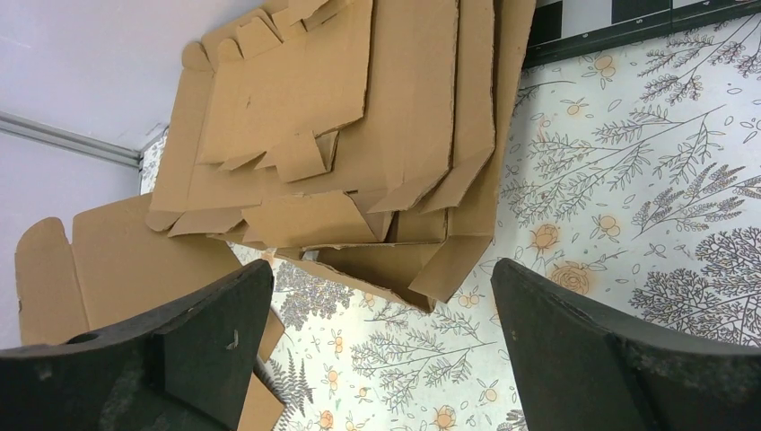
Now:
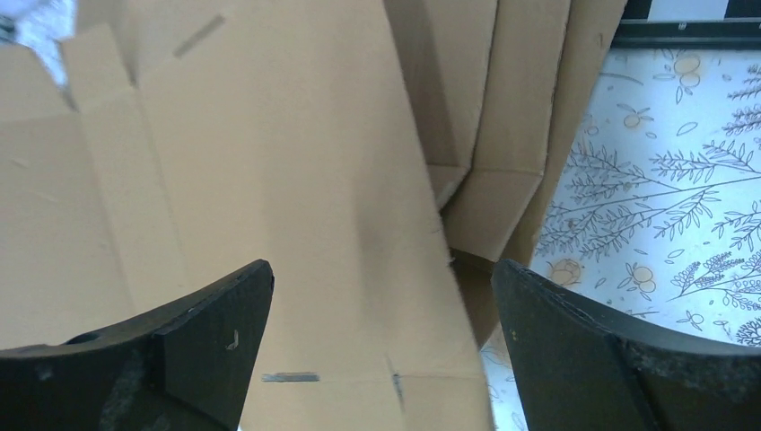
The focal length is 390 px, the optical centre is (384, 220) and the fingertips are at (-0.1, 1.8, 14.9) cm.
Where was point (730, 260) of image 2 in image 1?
[673, 194]
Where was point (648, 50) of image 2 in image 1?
[573, 59]
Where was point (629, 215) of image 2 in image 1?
[586, 178]
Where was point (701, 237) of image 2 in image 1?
[645, 181]
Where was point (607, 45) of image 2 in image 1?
[524, 53]
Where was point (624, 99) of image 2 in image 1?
[564, 96]
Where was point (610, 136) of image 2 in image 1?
[560, 124]
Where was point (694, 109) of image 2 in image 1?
[616, 90]
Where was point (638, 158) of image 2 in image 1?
[583, 134]
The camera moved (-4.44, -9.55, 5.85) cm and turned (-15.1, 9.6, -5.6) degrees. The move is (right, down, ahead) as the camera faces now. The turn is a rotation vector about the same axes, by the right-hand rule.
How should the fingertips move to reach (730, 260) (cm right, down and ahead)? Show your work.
Same point in image 1: (673, 194)
Lens distortion: small
Corrected for the turn = (673, 194) rotated by (15.1, -9.6, 5.6) degrees = (597, 119)
Parallax in y = 119 - 260 = -141 px
Pixels from centre = 119 - 220 = -101 px
Depth = (focal length * move down - pixels from centre * move ahead) / parallax = (390 * (-9.55) - (-101) * 5.85) / (-141) = (-3724.5 - (-590.85)) / (-141) = -3133.65 / (-141) = 22.2 cm
Right of the camera ≈ 20.1 cm
Down from the camera ≈ 2.4 cm
From the fingertips = (right, down, depth) - fingertips = (20.1, 2.4, 22.2) - (-0.1, 1.8, 14.9) = (20.2, 0.6, 7.3) cm
Between the fingers? no
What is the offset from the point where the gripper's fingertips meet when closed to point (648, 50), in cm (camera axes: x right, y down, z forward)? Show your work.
Same point in image 1: (573, 59)
Lens distortion: small
Corrected for the turn = (573, 59) rotated by (15.1, -9.6, 5.6) degrees = (539, -42)
Parallax in x = 539 - 648 = -109 px
Pixels from centre = 539 - 384 = 155 px
Depth = (focal length * move right - pixels from centre * move ahead) / parallax = (390 * (-4.44) - 155 * 5.85) / (-109) = (-1731.6 - 906.75) / (-109) = -2638.35 / (-109) = 24.2 cm
Right of the camera ≈ 16.7 cm
Down from the camera ≈ -10.7 cm
From the fingertips = (right, down, depth) - fingertips = (16.7, -10.7, 24.2) - (-0.1, 1.8, 14.9) = (16.8, -12.5, 9.3) cm
Between the fingers? no
